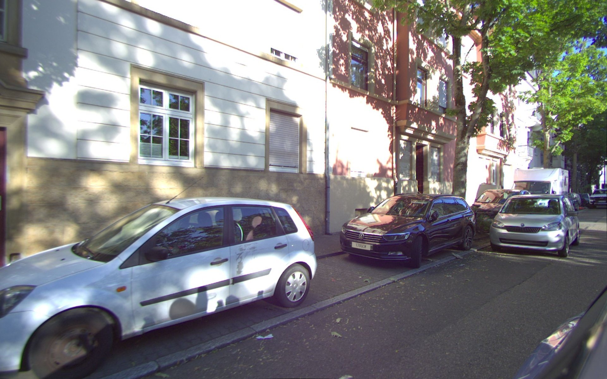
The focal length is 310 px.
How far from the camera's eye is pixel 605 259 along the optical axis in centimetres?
688

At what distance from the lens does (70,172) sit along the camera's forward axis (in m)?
5.63

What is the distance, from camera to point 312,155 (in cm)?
990

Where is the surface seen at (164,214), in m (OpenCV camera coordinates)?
(-1.47, 0.30, 3.43)

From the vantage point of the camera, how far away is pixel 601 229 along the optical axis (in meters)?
12.1

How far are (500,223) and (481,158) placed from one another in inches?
565

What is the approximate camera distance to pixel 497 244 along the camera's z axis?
8.43 meters

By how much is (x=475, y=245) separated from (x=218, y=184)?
722cm

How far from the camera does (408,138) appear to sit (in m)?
14.3

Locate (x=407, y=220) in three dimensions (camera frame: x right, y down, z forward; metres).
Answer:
(2.28, 0.69, 6.59)

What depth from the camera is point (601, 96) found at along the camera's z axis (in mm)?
19425

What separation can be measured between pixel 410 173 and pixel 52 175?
12.9m

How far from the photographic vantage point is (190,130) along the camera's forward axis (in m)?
7.46

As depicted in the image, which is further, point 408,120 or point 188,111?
point 408,120

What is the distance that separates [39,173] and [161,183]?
2.01 m

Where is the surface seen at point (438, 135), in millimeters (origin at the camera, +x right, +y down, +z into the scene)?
(6785, -2382, 15252)

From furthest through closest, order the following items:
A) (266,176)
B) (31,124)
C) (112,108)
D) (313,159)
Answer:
(313,159) → (266,176) → (112,108) → (31,124)

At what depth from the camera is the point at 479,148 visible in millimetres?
20064

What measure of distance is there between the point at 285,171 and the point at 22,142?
5715 mm

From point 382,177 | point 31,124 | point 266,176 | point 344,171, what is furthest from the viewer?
point 382,177

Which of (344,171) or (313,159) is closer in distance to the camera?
(313,159)

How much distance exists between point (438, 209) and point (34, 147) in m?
9.03
